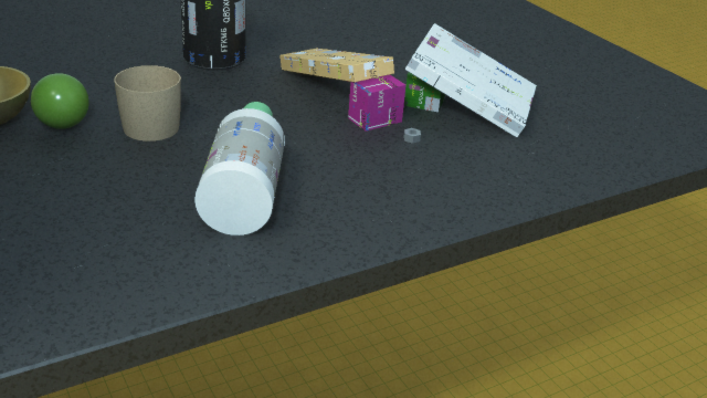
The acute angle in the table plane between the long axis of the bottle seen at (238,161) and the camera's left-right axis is 89°.
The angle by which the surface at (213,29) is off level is 90°.
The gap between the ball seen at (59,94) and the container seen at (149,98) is 29 millimetres.
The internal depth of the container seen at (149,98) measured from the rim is 52 millimetres.
